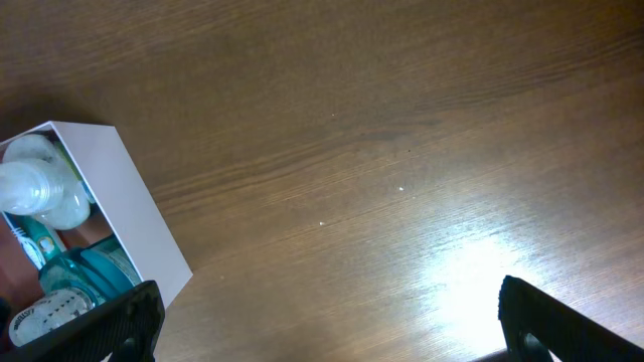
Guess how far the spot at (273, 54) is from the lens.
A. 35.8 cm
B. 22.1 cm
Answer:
A
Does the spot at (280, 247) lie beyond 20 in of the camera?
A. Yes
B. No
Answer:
B
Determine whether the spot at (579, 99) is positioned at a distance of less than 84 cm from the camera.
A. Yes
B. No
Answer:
A
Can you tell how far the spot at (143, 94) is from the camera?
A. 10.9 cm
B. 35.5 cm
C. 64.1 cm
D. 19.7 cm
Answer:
B
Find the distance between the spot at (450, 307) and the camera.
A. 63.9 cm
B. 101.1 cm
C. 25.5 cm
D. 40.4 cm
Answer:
D
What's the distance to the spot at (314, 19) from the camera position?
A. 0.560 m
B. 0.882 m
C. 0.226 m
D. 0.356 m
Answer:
D
